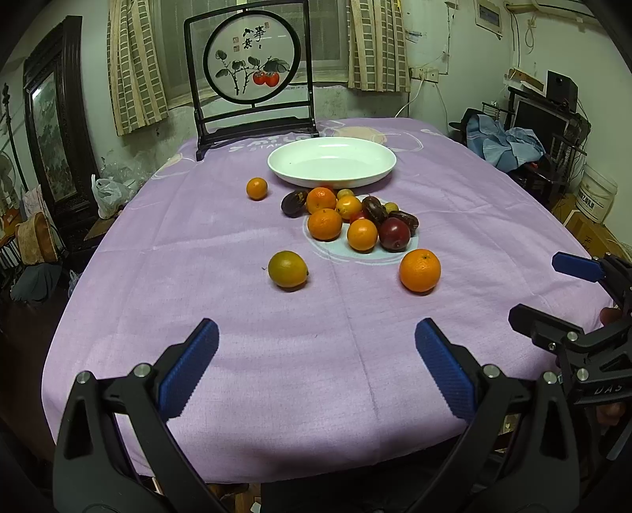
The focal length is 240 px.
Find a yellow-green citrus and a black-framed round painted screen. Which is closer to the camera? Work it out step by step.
Yellow-green citrus: pixel (287, 269), depth ≈ 24.0 cm
Black-framed round painted screen: pixel (253, 75), depth ≈ 53.6 cm
Depths: 24.0 < 53.6
Closer to the camera: yellow-green citrus
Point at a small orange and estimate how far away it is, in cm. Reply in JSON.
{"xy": [257, 188], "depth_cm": 38.5}
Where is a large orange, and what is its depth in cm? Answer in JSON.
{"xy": [420, 270], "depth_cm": 22.5}
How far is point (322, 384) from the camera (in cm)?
17.1
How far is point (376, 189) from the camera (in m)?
0.408
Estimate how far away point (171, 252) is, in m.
0.303
